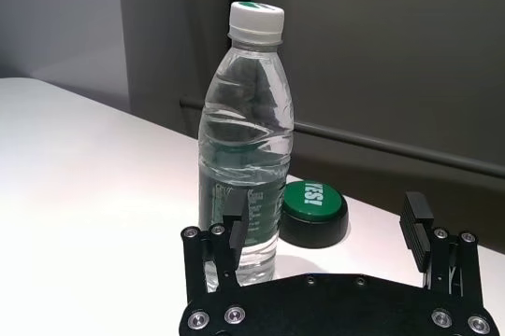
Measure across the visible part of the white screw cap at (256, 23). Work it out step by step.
Actual size: about 2.9 cm
Edge pixels: (229, 19), (283, 27)
Apparent size = sqrt((283 - 229)^2 + (27 - 19)^2) = 55 px
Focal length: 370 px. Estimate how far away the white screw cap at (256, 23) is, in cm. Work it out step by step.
Depth = focal length * actual size / apparent size = 370 * 2.9 / 55 = 19.5 cm
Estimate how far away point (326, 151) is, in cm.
98.0
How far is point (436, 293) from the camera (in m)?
0.110
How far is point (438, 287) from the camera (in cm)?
12.6
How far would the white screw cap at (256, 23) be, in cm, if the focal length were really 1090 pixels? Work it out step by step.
Depth = focal length * actual size / apparent size = 1090 * 2.9 / 55 = 57.5 cm
